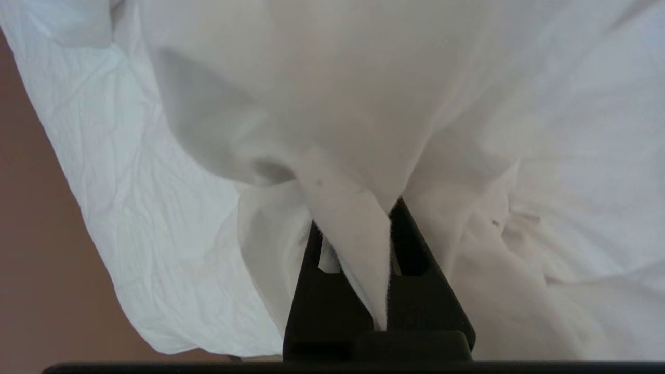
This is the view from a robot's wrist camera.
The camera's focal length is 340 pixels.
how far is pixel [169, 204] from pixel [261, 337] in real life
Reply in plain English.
Measured point to point, pixel [261, 337] and pixel [169, 204] are 20.5cm apart.

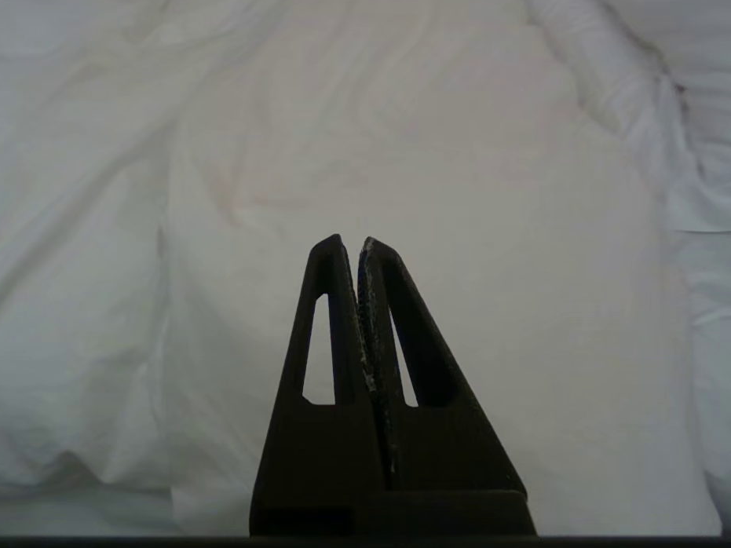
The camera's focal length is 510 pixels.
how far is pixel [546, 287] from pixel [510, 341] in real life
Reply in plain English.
Measured point to point, pixel [510, 341] and pixel [546, 287] are 4.7cm apart.

